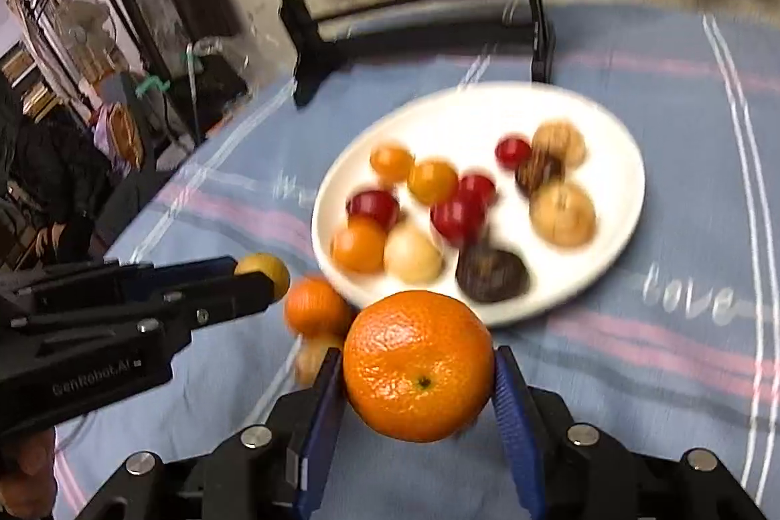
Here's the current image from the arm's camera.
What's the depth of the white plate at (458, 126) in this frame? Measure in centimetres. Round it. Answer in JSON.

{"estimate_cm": 38}

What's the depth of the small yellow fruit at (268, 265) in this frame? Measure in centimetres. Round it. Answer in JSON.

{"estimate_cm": 18}

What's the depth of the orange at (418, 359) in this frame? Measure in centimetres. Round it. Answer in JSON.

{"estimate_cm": 10}

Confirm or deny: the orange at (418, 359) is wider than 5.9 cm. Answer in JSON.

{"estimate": false}

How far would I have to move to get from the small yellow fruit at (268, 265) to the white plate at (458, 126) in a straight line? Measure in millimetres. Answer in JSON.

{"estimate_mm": 257}

